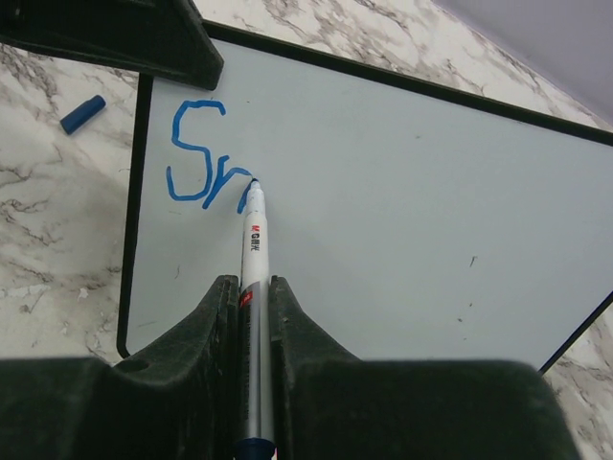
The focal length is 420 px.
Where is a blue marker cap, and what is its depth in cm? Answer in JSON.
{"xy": [91, 105], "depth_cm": 33.8}
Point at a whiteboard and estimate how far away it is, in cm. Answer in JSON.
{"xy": [466, 222], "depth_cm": 22.1}
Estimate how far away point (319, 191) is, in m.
0.204
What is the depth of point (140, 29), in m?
0.152
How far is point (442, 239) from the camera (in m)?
0.226
